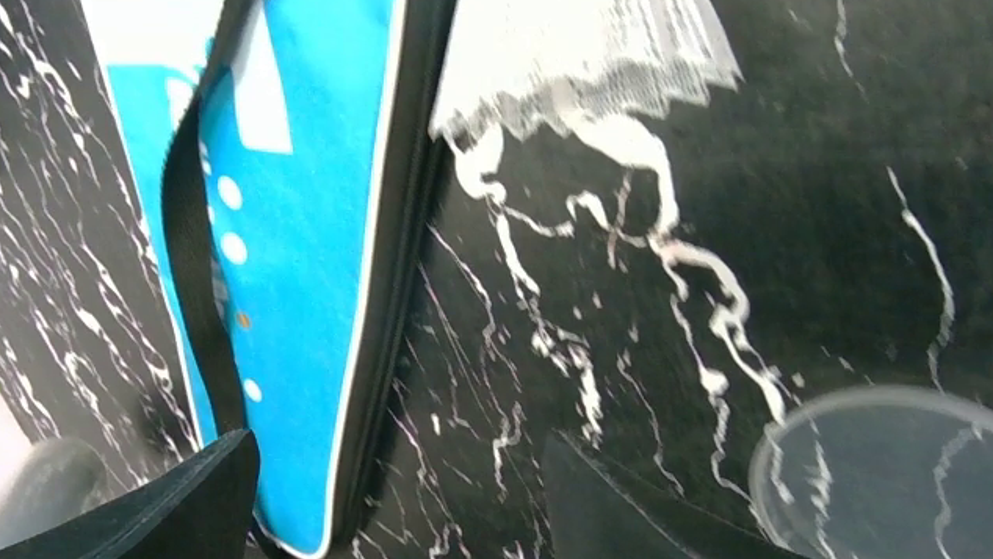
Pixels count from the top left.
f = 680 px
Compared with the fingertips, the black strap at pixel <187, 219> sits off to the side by 0.09m left.
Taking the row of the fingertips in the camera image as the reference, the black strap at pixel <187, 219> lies above it.
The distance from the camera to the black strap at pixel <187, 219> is 0.28m.
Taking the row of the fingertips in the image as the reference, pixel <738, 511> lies below it.
